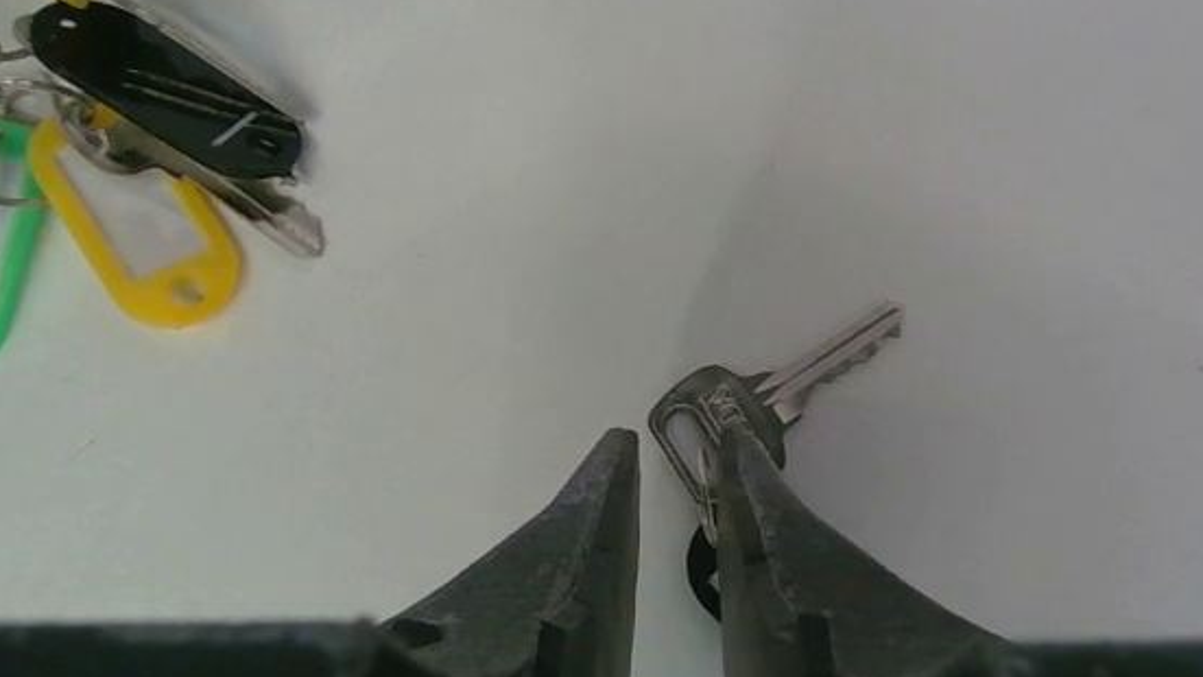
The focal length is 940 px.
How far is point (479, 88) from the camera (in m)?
0.185
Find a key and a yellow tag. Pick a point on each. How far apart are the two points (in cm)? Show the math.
Key: at (721, 402), depth ~ 17.4 cm
Yellow tag: at (156, 241), depth ~ 17.2 cm
Offset across the image ~ 10.8 cm
Depth offset = 17.4 - 17.2 = 0.2 cm
Distance = sqrt(offset across the image**2 + depth offset**2) = sqrt(10.8**2 + 0.2**2) = 10.8 cm
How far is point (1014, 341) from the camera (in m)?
0.180
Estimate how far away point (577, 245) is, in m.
0.179
